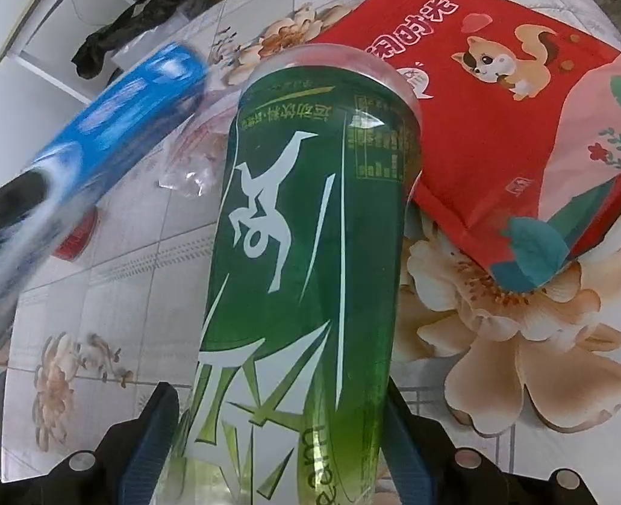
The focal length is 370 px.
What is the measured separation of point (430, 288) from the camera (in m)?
0.139

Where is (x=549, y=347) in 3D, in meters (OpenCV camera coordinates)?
(0.084, 0.030, 0.107)

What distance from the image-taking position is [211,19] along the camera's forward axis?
38.4 cm

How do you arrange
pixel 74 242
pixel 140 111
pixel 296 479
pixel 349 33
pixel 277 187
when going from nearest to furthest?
pixel 296 479
pixel 277 187
pixel 140 111
pixel 349 33
pixel 74 242

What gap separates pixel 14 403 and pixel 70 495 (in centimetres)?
39.4

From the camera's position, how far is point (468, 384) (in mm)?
117

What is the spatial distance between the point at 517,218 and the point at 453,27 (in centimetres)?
13.2

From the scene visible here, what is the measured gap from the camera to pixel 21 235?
14.4 centimetres

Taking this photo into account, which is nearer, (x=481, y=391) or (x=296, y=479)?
(x=296, y=479)

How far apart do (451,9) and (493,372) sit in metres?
0.203

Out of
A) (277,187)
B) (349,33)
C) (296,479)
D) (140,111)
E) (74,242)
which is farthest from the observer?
(74,242)

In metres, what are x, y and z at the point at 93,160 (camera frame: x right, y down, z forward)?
(-0.110, -0.051, 0.164)

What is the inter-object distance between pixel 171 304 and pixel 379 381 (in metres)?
0.156

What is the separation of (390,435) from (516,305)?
0.068 meters

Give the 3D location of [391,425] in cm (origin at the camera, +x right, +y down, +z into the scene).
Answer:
(2.3, 4.5, 8.9)

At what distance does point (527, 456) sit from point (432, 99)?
0.522ft

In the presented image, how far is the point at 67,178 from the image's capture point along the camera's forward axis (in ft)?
0.522

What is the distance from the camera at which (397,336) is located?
13.8cm

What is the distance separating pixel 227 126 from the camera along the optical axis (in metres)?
0.206

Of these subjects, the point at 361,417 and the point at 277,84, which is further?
the point at 277,84

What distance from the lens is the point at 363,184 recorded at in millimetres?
94

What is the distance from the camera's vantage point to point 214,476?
73 mm

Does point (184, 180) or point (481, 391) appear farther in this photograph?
point (184, 180)
